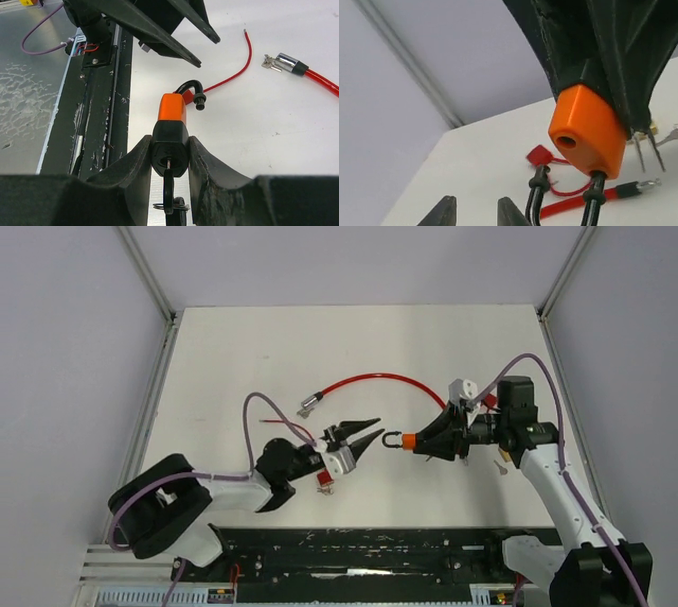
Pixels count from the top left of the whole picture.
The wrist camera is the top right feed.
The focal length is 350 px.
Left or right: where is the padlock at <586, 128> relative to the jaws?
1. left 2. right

2

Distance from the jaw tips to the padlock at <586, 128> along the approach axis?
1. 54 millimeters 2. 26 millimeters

2

